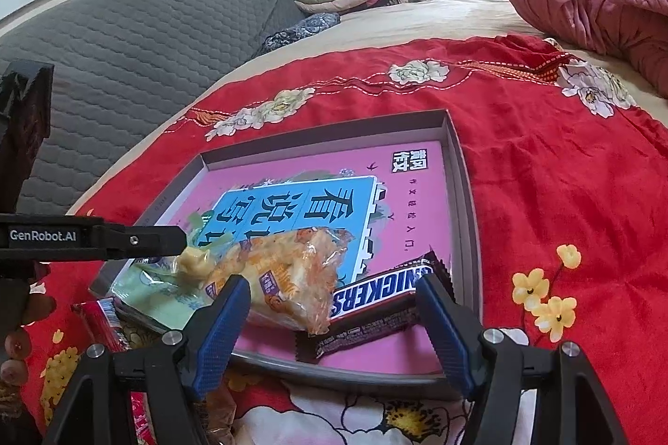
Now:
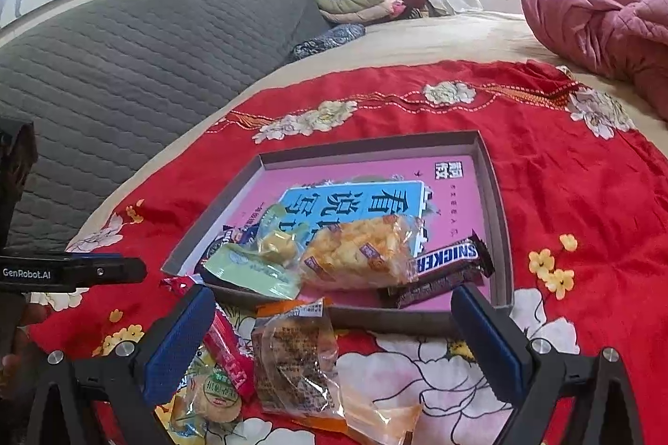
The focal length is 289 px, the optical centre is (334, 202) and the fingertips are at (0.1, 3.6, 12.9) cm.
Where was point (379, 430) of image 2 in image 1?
out of view
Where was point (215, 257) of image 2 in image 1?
[124, 278]
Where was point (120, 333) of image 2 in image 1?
[59, 355]
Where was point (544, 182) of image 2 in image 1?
[534, 172]
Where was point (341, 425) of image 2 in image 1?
out of view
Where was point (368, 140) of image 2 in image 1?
[319, 127]
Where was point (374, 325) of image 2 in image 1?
[290, 375]
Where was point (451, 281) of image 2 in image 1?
[394, 323]
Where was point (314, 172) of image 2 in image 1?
[256, 171]
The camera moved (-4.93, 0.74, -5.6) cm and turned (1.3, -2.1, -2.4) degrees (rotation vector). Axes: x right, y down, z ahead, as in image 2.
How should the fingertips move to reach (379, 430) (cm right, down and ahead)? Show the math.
In image 1: out of view, so can't triangulate
Depth by eye ≈ 11.1 cm
Right of the camera ≈ 2.2 cm
Down from the camera ≈ 11.5 cm
From the fingertips = (right, down, depth) − fingertips = (2.2, 11.5, 11.1) − (0.1, 3.6, 12.9) = (2.1, 7.9, -1.8) cm
Between the fingers? no
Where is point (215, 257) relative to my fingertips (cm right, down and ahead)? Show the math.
In image 1: (124, 278)
Lens distortion: too large to triangulate
Depth by eye ≈ 22.3 cm
Right of the camera ≈ -9.9 cm
Down from the camera ≈ 4.5 cm
From the fingertips = (right, down, depth) − fingertips = (-9.9, 4.5, 22.3) − (0.1, 3.6, 12.9) = (-10.0, 0.9, 9.4) cm
Between the fingers? no
